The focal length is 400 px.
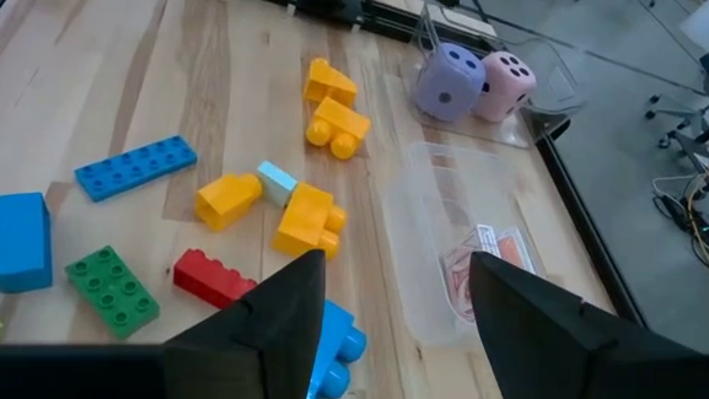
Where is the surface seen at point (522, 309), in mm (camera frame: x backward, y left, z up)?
(-77, -33, -21)

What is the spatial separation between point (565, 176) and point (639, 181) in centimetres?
258.8

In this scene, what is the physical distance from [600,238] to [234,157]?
497mm

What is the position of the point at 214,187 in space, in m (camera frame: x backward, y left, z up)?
(-0.353, 0.123, 0.011)

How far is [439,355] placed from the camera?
0.38 meters

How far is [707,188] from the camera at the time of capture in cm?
269.8

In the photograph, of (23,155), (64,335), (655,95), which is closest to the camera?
(64,335)

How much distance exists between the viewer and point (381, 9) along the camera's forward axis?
0.69 metres

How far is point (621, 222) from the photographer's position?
226.4cm

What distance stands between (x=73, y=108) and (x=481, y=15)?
11.491ft

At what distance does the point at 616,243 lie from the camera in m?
2.13

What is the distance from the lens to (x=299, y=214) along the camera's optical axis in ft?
1.21

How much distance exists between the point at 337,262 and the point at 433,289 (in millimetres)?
98

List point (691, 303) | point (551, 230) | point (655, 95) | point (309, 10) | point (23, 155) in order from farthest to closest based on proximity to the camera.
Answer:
point (655, 95) → point (691, 303) → point (309, 10) → point (551, 230) → point (23, 155)

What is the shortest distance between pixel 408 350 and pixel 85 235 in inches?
11.43

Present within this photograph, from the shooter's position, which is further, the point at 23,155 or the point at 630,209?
the point at 630,209

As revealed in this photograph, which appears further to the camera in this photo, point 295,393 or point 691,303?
point 691,303

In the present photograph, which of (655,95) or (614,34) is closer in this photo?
(655,95)

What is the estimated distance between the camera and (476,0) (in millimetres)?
3411

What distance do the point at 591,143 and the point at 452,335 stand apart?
9.284ft

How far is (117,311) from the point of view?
0.28m

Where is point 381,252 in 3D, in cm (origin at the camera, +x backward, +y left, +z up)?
(-41.9, -2.9, -5.5)

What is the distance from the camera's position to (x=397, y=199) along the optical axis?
0.47m
